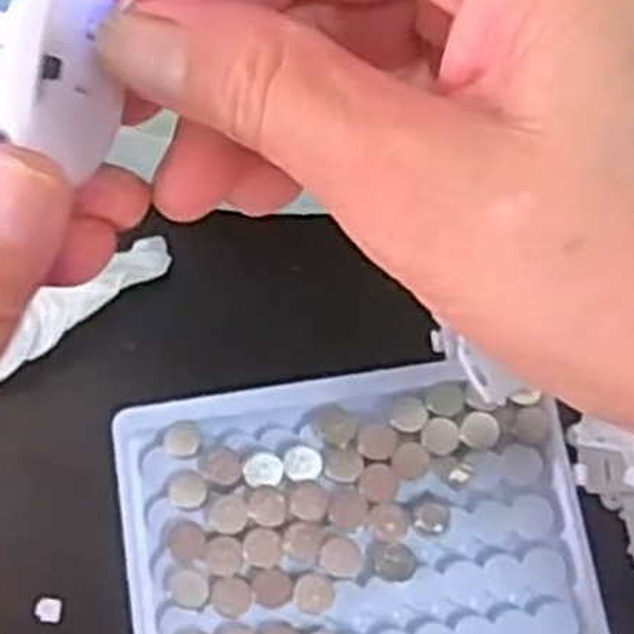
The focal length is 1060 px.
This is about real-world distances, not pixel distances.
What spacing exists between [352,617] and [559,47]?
0.663ft

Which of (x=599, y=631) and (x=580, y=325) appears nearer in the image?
(x=580, y=325)

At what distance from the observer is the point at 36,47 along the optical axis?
157 millimetres

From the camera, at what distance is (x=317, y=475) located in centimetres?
30.4

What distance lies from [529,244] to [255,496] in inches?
7.18

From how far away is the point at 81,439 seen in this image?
0.314 meters

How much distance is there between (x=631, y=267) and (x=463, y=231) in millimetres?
21

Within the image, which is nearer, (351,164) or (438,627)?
(351,164)

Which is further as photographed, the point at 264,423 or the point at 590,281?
the point at 264,423

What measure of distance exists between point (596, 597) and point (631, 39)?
0.205m

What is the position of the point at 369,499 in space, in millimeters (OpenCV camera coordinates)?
(15, 52, 303)

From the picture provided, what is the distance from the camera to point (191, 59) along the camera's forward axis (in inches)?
6.44

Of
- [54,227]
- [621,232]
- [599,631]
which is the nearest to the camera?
[621,232]

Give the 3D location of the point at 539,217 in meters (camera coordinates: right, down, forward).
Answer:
(0.028, -0.013, 0.135)

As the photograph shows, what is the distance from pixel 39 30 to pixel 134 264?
0.561 ft

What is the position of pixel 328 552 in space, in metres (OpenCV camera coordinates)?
(0.003, 0.067, 0.299)

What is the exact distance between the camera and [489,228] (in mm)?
138

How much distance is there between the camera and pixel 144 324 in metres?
0.342

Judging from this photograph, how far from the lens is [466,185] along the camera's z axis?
0.451ft

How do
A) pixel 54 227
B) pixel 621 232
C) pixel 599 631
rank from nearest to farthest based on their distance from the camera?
pixel 621 232
pixel 54 227
pixel 599 631

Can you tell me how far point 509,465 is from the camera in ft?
1.021

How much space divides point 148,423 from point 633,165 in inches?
8.21

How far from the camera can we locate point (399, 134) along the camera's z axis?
143 millimetres
